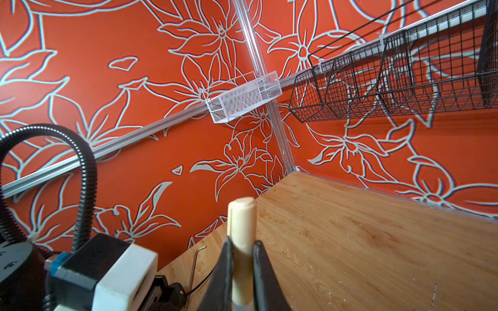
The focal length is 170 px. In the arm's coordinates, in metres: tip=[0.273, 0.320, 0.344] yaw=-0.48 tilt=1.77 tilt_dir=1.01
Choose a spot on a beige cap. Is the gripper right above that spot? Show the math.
Beige cap: pixel (241, 223)
Going straight down, the gripper lands at: (241, 249)
Error right in the picture: about 0.008 m
Error up in the picture: about -0.007 m (measured in the arm's xy plane; from this camera angle, the point appears above the landing spot)
Picture right, in the arm's axes = (cos(yaw), sin(yaw)) = (cos(-0.48), sin(-0.48)) = (0.887, -0.462)
Picture up, in the arm's axes = (-sin(yaw), cos(yaw)) = (0.462, 0.887)
Move = error right * picture right + error up * picture up = 0.008 * (0.887, -0.462) + (-0.007) * (0.462, 0.887) = (0.004, -0.010) m
Target = tip + move = (0.273, 0.320) + (0.004, -0.010) = (0.277, 0.310) m
Distance to move = sqrt(0.004^2 + (-0.010)^2) = 0.011 m
Lined up (within 0.02 m)? 0.011 < 0.02, so yes
